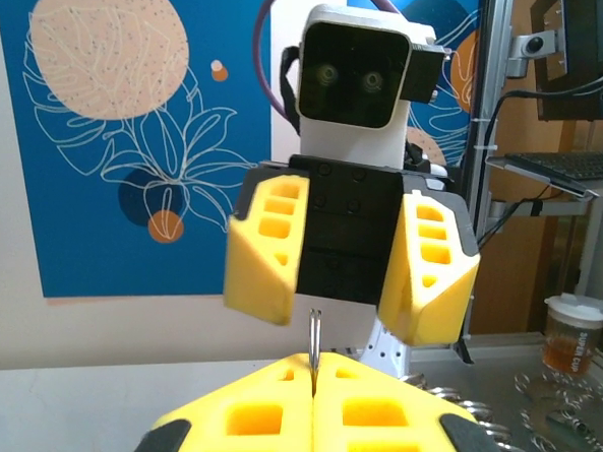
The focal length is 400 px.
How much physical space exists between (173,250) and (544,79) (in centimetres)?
74.6

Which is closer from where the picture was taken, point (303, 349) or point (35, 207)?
point (35, 207)

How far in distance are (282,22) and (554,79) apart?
1.564 ft

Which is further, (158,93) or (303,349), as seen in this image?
(303,349)

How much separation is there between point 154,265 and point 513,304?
0.898 meters

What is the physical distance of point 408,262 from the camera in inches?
5.21

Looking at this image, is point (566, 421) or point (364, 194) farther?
point (566, 421)

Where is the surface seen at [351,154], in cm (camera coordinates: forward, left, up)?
(19.1, -2.4, 3.4)

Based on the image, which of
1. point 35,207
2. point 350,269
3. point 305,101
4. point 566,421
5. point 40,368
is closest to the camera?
point 305,101

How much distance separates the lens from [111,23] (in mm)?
625

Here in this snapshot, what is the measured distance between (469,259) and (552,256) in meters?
1.062

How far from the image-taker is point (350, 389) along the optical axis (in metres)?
0.073

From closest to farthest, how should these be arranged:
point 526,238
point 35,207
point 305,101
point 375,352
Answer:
point 305,101 → point 375,352 → point 35,207 → point 526,238

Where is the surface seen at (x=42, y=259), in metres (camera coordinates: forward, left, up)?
(0.716, 0.463, -0.060)

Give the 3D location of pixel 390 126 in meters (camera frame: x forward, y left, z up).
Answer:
(0.183, -0.041, 0.046)

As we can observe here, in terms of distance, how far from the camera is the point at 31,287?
2.387ft

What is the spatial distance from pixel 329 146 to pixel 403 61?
52 mm

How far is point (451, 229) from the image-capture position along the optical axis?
0.149 metres

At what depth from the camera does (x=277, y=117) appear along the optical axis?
68.2 cm

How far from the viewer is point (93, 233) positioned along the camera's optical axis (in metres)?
0.711

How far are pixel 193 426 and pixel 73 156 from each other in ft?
2.391

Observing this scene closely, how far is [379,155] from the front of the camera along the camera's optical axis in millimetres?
191

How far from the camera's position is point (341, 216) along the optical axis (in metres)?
0.189
